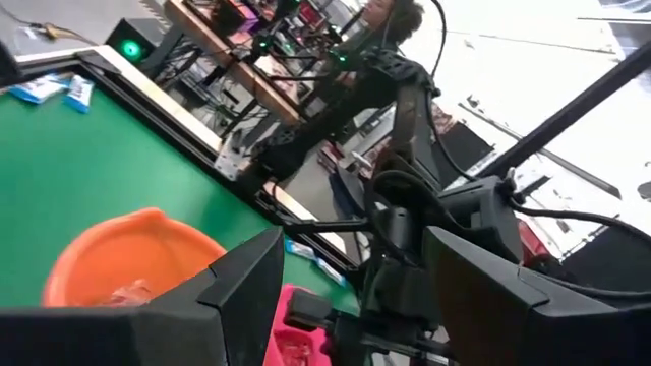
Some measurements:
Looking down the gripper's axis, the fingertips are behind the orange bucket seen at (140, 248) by 16 cm.
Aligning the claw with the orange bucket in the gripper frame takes 18 cm to the left and 10 cm down.
